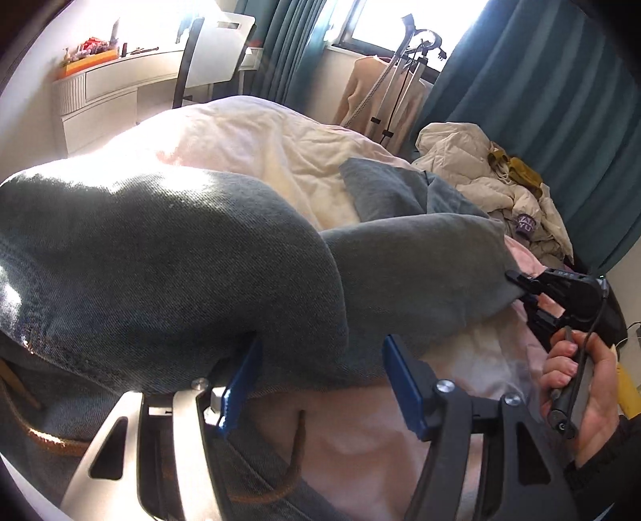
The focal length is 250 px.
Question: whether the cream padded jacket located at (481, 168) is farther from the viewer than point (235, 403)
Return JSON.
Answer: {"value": true}

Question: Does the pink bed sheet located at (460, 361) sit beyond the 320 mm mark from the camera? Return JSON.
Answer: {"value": false}

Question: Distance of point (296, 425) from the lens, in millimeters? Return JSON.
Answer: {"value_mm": 128}

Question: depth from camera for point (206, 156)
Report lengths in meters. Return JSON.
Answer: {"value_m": 0.240}

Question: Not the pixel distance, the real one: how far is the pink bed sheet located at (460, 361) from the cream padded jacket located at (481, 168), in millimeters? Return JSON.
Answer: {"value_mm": 914}

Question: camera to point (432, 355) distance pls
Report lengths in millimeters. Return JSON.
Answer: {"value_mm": 183}

